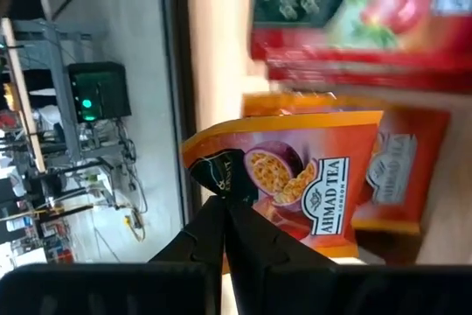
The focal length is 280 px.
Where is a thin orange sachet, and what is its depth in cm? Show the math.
Position in the image: (283, 162)
Endpoints: (182, 152), (362, 185)
Size in pixels = sqrt((362 - 182)^2 + (185 - 152)^2) = 183 px
Physical size ≈ 6.8 cm
Depth = focal length * physical size / size in pixels = 280 * 6.8 / 183 = 10.4 cm
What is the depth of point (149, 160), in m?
2.476
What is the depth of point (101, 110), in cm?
241.8
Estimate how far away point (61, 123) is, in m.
2.464
